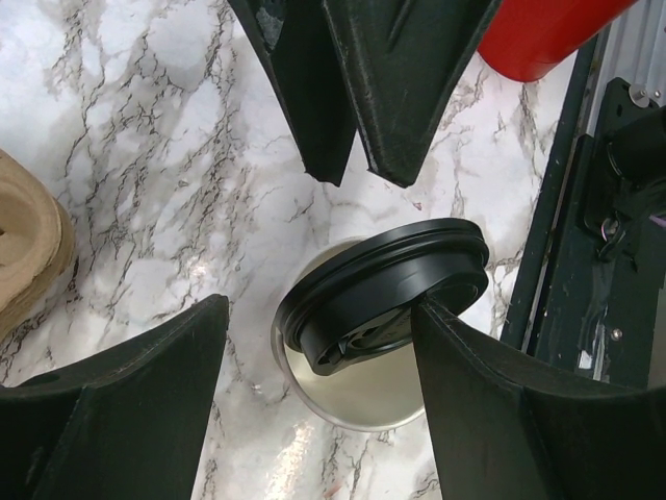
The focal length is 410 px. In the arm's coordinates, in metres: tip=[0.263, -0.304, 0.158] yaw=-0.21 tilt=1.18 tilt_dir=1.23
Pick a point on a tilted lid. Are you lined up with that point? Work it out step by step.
Tilted lid: at (380, 292)
Spot straight below the gripper: (318, 306)
Error right in the image ≈ 0.014 m
Error up in the image ≈ 0.001 m
Image right, in the arm's axes = (cos(yaw), sin(yaw)) = (cos(-0.21), sin(-0.21)) = (0.978, -0.208)
Image up, in the arm's axes = (-sin(yaw), cos(yaw)) = (0.208, 0.978)
Move = error right × image right + error up × image up = 0.014 × (0.978, -0.208) + 0.001 × (0.208, 0.978) = (0.014, -0.002) m
Target = tip + move = (0.263, -0.304) + (0.014, -0.002) = (0.277, -0.306) m
Distance to move = √(0.014² + (-0.002)²) = 0.014 m
Lined up (within 0.02 m)? 0.014 < 0.02, so yes
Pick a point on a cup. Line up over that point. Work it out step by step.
Cup: at (354, 404)
Spot straight below the gripper: (318, 306)
Error right in the image ≈ 0.027 m
Error up in the image ≈ -0.037 m
Image right, in the arm's axes = (cos(yaw), sin(yaw)) = (cos(-0.21), sin(-0.21)) = (0.978, -0.208)
Image up, in the arm's axes = (-sin(yaw), cos(yaw)) = (0.208, 0.978)
Move = error right × image right + error up × image up = 0.027 × (0.978, -0.208) + (-0.037) × (0.208, 0.978) = (0.019, -0.042) m
Target = tip + move = (0.263, -0.304) + (0.019, -0.042) = (0.282, -0.346) m
Distance to move = √(0.019² + (-0.042)²) = 0.046 m
Lined up before moving (within 0.02 m)? 0.046 ≥ 0.02, so no
